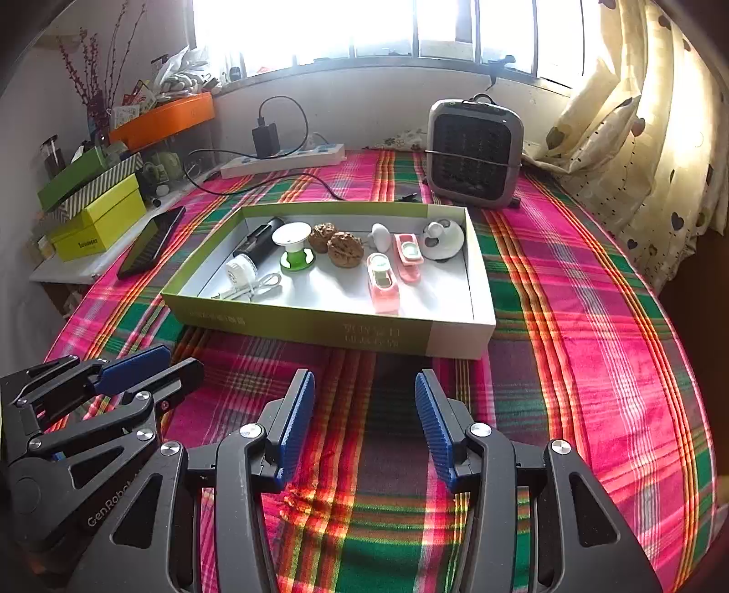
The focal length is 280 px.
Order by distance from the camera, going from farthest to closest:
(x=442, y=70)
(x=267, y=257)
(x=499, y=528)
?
(x=442, y=70), (x=267, y=257), (x=499, y=528)

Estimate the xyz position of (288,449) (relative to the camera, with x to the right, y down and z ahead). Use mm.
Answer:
(-22, 44, 76)

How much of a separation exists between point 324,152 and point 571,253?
429mm

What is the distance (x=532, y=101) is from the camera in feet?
1.354

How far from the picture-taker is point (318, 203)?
10.42 inches

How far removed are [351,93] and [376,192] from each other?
343 mm

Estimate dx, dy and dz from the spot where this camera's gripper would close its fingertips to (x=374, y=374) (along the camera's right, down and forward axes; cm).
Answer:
(0.6, 0.6, 4.1)

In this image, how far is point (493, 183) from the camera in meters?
0.281

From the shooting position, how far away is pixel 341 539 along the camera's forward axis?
10.1 cm

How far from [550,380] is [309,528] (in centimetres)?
17.0

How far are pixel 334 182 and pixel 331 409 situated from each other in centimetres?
34.6

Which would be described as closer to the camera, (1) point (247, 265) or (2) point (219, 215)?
(1) point (247, 265)

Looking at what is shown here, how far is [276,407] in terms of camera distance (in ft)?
0.303

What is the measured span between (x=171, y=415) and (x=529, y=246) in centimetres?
35.8

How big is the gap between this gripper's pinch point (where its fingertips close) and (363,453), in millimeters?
42

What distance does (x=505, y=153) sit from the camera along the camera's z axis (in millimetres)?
252

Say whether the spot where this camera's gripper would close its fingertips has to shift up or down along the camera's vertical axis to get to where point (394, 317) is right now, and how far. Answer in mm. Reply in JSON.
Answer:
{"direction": "up", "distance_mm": 30}

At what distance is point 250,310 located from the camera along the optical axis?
6.68 inches

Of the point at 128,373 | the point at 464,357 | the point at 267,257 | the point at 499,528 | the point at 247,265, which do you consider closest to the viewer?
the point at 499,528

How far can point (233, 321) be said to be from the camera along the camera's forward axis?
0.183 metres

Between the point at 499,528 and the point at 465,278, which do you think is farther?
the point at 465,278

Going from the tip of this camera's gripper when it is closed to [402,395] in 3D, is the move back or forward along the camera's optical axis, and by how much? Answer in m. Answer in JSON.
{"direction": "forward", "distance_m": 0.030}

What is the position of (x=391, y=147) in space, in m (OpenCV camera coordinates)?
(0.061, -0.328, 0.513)

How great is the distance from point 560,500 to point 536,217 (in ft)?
1.189

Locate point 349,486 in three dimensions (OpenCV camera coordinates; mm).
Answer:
(-6, 92, 122)

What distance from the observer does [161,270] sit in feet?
0.894

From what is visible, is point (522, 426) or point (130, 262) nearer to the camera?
point (522, 426)
